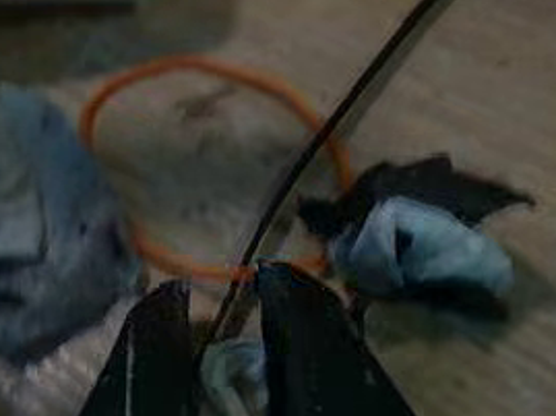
Input: Between the surface at column 246, row 301 and the surface at column 530, row 162, what's the distance, in inches? Number only.
Output: 1.8
Input: Estimate how far from the lens the surface at column 433, row 108 is. Give it in inches. Number only.
Output: 5.2
Input: Distance of the surface at column 530, row 162 from the lens, in inches? Number only.
Output: 5.0
Input: How far into the scene is the surface at column 246, row 301, counting from the camera, in inches? Number only.
Output: 4.6
Input: Give me the range from the camera to the surface at column 416, row 280. Give it in inches. Number only.
Output: 4.4
Input: Depth estimate for the surface at column 178, row 222, please. Give it in inches. Number only.
Output: 4.9
